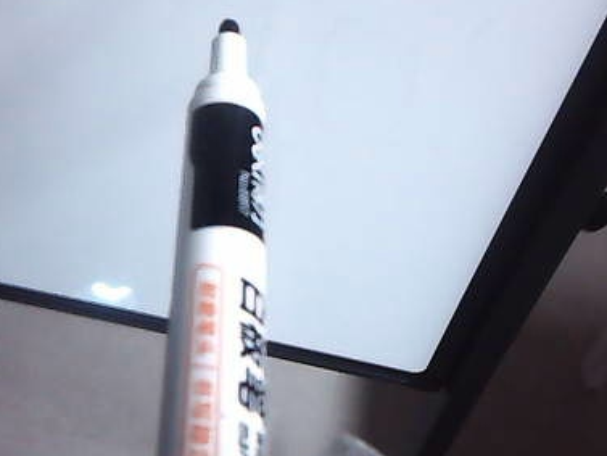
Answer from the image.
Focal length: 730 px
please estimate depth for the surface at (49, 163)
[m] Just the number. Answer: 0.44
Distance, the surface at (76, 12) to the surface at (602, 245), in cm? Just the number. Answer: 173
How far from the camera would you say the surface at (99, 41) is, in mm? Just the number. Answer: 388
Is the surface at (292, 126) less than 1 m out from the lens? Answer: Yep.
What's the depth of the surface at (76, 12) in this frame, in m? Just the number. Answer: 0.38
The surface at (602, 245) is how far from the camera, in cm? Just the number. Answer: 187
